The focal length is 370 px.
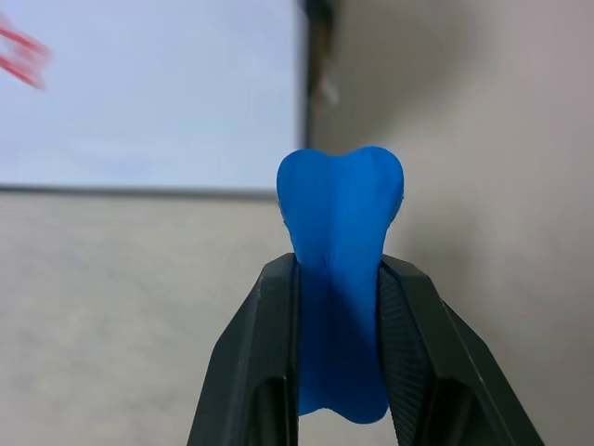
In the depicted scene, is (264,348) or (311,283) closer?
(264,348)

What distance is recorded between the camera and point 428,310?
70 millimetres

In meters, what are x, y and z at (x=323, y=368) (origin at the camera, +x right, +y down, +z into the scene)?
(0.007, 0.034, 0.085)

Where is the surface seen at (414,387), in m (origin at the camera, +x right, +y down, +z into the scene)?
(0.022, 0.030, 0.065)

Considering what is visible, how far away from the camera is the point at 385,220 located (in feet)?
0.289

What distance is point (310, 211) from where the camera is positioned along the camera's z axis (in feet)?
0.296

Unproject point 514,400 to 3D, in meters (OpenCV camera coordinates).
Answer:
(0.037, 0.029, 0.060)

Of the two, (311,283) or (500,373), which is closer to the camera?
(500,373)

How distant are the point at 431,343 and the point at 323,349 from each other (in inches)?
1.13

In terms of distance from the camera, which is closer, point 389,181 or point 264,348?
point 264,348

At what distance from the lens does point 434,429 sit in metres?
0.063

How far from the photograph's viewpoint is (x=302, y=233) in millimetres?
91

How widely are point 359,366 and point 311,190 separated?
43mm

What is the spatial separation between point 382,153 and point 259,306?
50mm

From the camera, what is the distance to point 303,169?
0.302ft

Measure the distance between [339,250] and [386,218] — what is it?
14 mm

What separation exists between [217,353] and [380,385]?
0.129ft

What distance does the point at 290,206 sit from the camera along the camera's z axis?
92 mm

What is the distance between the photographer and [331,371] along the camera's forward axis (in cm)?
8.5

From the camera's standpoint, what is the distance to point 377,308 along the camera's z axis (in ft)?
0.282
